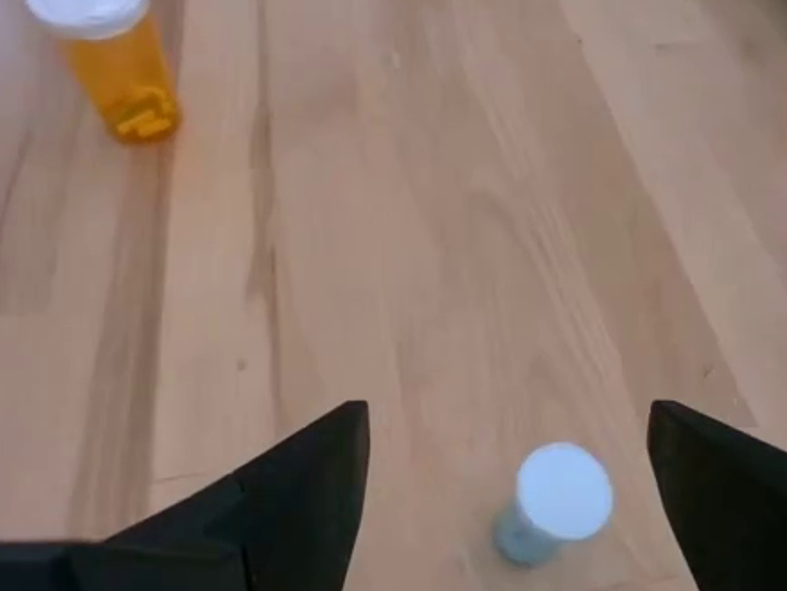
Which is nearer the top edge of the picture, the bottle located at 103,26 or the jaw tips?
The bottle located at 103,26.

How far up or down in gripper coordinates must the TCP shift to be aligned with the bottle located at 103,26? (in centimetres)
8.6 centimetres up.

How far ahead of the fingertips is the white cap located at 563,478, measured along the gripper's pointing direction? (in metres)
Around 0.037 metres.

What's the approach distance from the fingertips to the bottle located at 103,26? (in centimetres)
Around 16.8 centimetres.

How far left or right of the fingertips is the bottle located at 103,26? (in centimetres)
15.5 centimetres left.

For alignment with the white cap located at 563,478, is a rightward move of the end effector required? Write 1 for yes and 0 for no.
1

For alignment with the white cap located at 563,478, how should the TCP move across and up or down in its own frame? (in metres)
0.019 metres right / 0.040 metres down.

